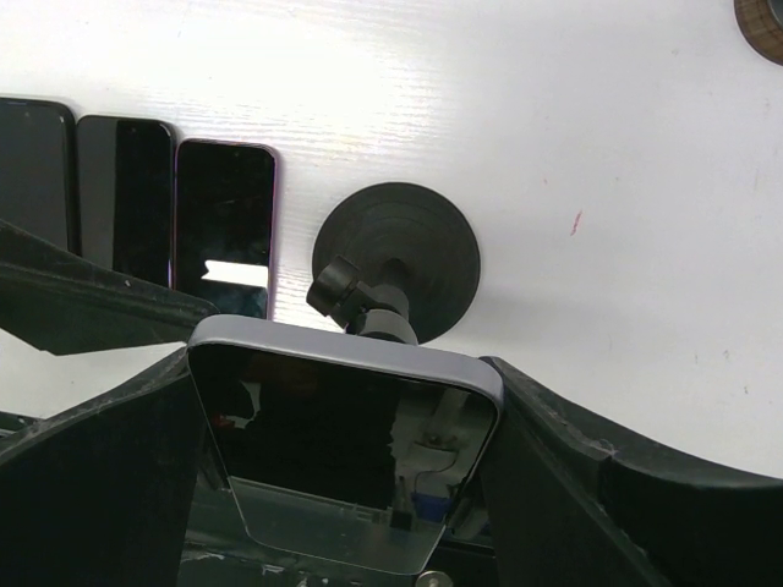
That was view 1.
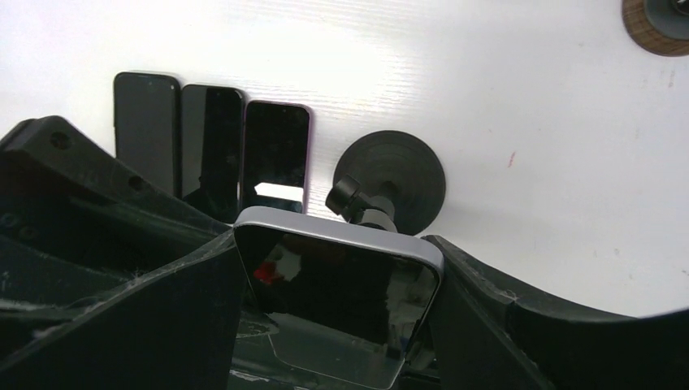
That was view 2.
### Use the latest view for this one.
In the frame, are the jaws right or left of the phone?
right

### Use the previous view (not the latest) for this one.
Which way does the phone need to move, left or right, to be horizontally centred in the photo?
right

